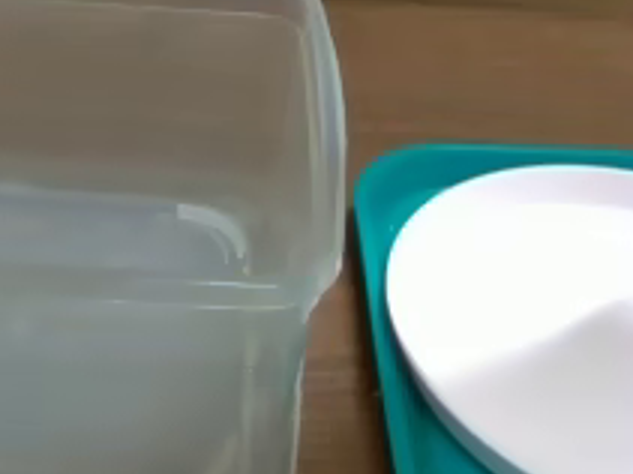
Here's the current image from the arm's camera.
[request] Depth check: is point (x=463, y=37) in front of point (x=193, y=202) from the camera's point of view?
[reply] no
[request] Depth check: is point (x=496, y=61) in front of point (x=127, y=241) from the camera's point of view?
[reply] no
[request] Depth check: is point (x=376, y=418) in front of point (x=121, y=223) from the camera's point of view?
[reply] yes
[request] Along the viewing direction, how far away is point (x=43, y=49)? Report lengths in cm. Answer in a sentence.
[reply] Point (x=43, y=49) has a depth from the camera of 36.1 cm.
